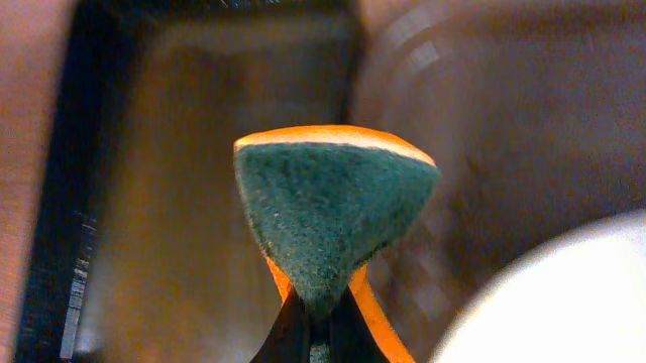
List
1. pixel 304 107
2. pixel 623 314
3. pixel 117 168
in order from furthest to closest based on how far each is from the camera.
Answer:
pixel 117 168 → pixel 304 107 → pixel 623 314

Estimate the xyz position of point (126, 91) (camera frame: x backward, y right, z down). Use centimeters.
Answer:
(-23.1, -14.1, -6.5)

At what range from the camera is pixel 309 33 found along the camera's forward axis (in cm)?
17.8

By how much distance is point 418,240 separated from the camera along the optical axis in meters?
0.148

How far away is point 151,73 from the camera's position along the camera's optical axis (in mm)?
222

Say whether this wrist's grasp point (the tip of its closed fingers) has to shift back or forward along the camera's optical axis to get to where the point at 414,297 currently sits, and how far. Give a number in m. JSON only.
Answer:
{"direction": "forward", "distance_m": 0.052}

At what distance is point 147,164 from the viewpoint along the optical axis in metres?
0.218

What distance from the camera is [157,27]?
0.729 feet

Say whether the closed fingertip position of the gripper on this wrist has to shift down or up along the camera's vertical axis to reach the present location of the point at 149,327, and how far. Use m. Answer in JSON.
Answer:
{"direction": "down", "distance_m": 0.058}

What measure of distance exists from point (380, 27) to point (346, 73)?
28 millimetres

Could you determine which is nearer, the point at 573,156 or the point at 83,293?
the point at 573,156

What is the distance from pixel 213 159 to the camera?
19.7 centimetres

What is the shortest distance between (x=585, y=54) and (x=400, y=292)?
4.90 inches

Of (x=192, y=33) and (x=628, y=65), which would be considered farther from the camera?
(x=192, y=33)

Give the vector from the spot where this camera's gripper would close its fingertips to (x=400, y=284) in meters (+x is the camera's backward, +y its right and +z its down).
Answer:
(-0.055, 0.036, 0.013)

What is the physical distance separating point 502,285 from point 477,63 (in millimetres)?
96

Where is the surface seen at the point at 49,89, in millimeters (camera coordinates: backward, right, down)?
(-274, -232, -79)

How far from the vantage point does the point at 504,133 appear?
5.43 inches

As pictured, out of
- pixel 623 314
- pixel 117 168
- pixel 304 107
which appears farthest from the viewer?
pixel 117 168

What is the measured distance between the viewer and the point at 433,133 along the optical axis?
5.87 inches

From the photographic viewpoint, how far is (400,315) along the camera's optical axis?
5.87 inches

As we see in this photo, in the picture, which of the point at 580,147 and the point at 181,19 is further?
the point at 181,19

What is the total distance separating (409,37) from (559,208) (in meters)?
0.100

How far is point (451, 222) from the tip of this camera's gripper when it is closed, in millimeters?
76

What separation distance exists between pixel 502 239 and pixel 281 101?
0.128 metres

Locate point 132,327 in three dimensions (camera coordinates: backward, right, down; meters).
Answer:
(-0.211, -0.125, 0.094)

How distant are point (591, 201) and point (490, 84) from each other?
6.1 centimetres
